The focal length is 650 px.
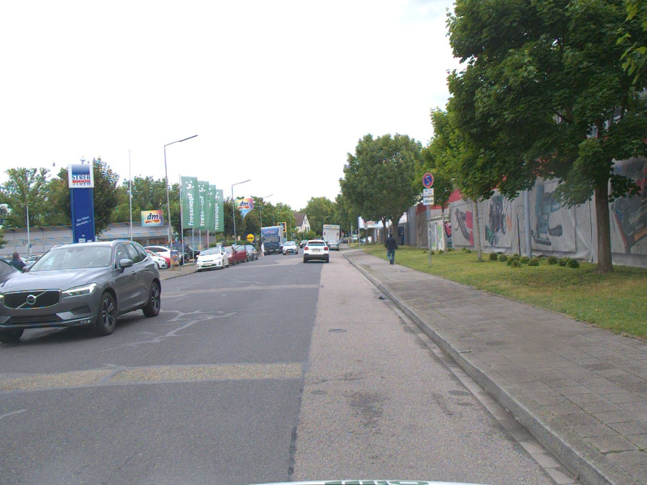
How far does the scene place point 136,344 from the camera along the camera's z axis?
10306mm

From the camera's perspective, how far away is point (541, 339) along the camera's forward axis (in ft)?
28.0

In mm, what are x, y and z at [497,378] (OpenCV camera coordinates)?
(1786, 1329, 6674)

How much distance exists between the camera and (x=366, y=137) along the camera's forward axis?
202 feet

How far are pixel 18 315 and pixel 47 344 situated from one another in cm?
90

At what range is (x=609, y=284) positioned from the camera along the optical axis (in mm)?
13949

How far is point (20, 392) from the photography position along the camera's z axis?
285 inches

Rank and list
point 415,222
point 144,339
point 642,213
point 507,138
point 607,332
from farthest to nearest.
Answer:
point 415,222, point 642,213, point 507,138, point 144,339, point 607,332

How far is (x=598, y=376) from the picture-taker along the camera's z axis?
634 cm

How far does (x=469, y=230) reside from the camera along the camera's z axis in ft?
135

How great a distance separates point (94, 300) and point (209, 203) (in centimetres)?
4858

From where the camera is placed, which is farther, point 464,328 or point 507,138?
point 507,138

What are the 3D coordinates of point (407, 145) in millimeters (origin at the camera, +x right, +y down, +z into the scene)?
(7820, -8564, 60355)

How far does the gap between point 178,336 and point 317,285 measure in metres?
11.2

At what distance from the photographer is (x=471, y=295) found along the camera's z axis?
48.5 ft

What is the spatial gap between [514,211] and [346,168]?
102ft

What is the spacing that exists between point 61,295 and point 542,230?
2053 cm

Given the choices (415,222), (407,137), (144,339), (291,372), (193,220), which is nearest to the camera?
(291,372)

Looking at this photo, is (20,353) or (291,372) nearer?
(291,372)

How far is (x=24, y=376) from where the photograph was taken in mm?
7943

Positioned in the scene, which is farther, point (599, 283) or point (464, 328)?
point (599, 283)

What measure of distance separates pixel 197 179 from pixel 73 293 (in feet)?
141

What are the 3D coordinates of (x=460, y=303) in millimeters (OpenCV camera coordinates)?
(2841, 1205, 13479)
